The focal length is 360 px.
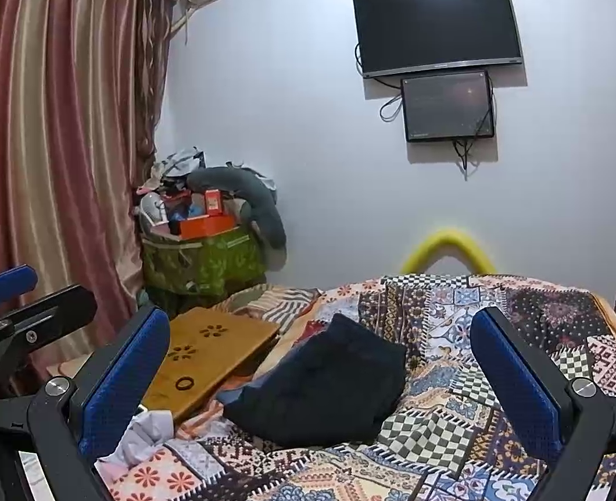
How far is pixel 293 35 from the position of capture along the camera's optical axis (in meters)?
1.638

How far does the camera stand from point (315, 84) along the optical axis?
1.668 m

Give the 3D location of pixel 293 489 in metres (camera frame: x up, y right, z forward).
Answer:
(-0.283, -0.019, 0.357)

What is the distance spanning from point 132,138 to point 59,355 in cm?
128.9

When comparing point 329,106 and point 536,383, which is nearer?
point 536,383

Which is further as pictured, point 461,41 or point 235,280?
point 235,280

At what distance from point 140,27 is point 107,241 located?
133.6cm

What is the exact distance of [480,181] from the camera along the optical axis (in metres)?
1.443

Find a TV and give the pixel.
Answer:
(436, 27)

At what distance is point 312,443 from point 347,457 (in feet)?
0.386

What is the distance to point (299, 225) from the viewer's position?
1933 millimetres

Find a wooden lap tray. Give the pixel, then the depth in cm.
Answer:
(206,357), 86.2 cm

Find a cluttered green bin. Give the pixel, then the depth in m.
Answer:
(204, 261), 1.686 m

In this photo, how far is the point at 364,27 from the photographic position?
140.8 centimetres

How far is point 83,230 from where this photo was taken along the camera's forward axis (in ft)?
5.142

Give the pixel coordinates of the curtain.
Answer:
(8,117)

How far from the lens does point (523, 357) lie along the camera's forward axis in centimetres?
8.4

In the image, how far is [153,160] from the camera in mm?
2047

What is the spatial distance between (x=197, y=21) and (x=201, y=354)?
80.06 inches

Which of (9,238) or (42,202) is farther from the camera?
(42,202)

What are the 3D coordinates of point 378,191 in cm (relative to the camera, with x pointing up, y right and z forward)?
(27.8, 33.4, 168.2)
